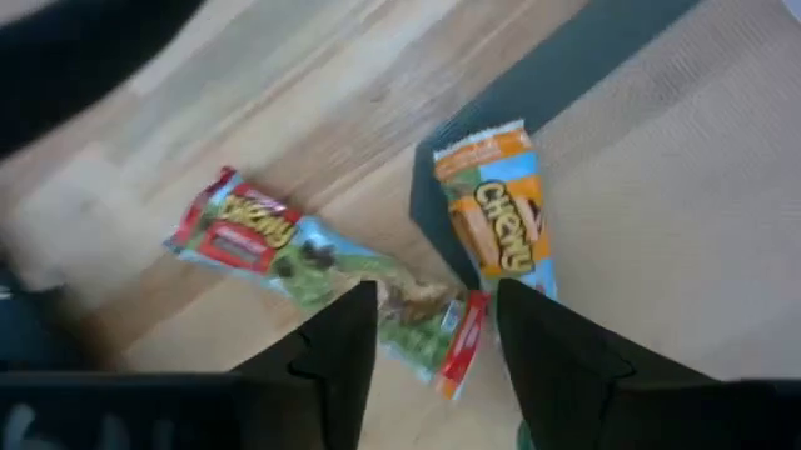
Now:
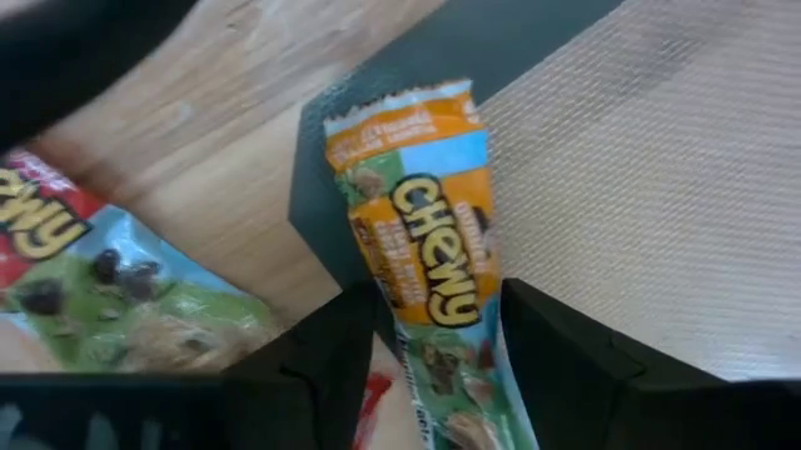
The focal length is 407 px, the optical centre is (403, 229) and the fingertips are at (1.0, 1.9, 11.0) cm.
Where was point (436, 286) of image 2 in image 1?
[504, 249]
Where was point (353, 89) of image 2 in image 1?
[449, 131]
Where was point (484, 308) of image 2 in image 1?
[537, 264]
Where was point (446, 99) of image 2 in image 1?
[508, 133]
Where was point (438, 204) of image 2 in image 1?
[504, 198]
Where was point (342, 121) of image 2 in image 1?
[443, 152]
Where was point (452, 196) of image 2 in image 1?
[513, 193]
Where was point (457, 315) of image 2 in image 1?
[518, 267]
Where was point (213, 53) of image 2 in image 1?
[363, 117]
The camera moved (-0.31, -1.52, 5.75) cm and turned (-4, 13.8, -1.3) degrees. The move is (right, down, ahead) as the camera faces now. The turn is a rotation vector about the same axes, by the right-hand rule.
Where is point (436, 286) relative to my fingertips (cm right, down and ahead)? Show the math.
In image 1: (504, 249)
Lens distortion: small
Corrected for the turn = (504, 249) rotated by (4, -13.8, 1.3) degrees = (404, 221)
Parallax in y = 221 - 286 = -65 px
Pixels from centre = 221 - 229 = -8 px
Depth = (focal length * move down - pixels from centre * move ahead) / parallax = (407 * (-1.52) - (-8) * 5.75) / (-65) = (-618.64 - (-46)) / (-65) = -572.64 / (-65) = 8.8 cm
Right of the camera = (x - centre x) * depth / focal length = (436 - 403) * 8.8 / 407 = 0.7 cm
Down from the camera = (y - centre y) * depth / focal length = (286 - 229) * 8.8 / 407 = 1.2 cm
Offset = (right, down, depth) - fingertips = (0.7, 1.2, 8.8) - (1.0, 1.9, 11.0) = (-0.3, -0.7, -2.2) cm
Is that point where the fingertips would close? maybe
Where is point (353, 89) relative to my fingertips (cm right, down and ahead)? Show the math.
In image 1: (449, 131)
Lens distortion: small, but the parallax is too slight for a reliable depth
Depth: about 10.2 cm
Right of the camera = (x - centre x) * depth / focal length = (353 - 403) * 10.2 / 407 = -1.3 cm
Down from the camera = (y - centre y) * depth / focal length = (89 - 229) * 10.2 / 407 = -3.5 cm
Offset = (right, down, depth) - fingertips = (-1.3, -3.5, 10.2) - (1.0, 1.9, 11.0) = (-2.3, -5.4, -0.8) cm
Is that point where the fingertips would close? no
